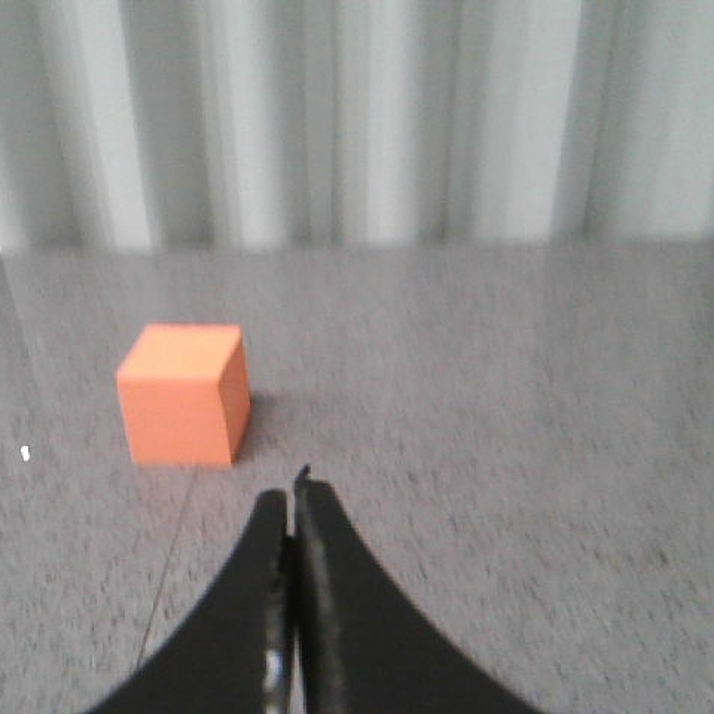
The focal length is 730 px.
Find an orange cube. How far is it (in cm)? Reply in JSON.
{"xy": [182, 393], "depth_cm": 40.7}
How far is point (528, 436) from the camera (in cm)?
43.7
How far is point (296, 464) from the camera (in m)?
0.43
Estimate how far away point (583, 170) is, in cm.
69.6
